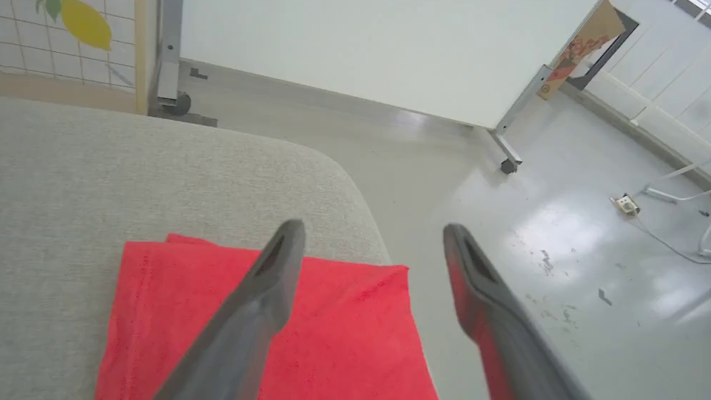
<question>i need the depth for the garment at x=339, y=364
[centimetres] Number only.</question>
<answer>22.3</answer>
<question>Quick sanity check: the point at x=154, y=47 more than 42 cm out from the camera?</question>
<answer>yes</answer>
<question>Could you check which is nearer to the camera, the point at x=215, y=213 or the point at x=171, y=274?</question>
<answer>point at x=171, y=274</answer>
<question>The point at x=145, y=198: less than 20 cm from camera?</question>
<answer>no</answer>
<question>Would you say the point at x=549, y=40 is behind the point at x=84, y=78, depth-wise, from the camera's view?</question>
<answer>yes</answer>
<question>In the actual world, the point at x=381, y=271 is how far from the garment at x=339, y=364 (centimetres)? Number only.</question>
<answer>9.0</answer>
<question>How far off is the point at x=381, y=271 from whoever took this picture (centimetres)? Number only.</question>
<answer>29.4</answer>
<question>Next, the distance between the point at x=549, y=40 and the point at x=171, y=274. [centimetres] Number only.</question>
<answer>134.6</answer>
